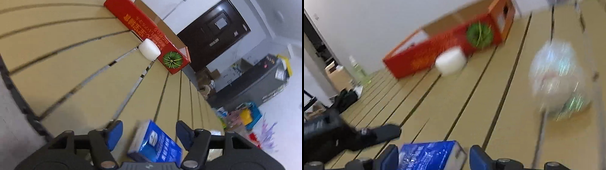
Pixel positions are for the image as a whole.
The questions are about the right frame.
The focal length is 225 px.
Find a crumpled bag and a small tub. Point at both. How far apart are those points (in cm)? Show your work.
Crumpled bag: at (558, 79), depth ~ 16.8 cm
Small tub: at (451, 61), depth ~ 44.2 cm
Offset across the image ~ 8.9 cm
Depth offset = 44.2 - 16.8 = 27.4 cm
Distance = sqrt(offset across the image**2 + depth offset**2) = sqrt(8.9**2 + 27.4**2) = 28.8 cm
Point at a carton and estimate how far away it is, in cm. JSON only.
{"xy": [451, 41], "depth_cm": 47.1}
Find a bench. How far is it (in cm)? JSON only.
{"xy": [493, 120], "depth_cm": 25.3}
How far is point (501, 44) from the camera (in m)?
0.43
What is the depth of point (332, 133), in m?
0.16
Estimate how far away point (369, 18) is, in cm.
239.3
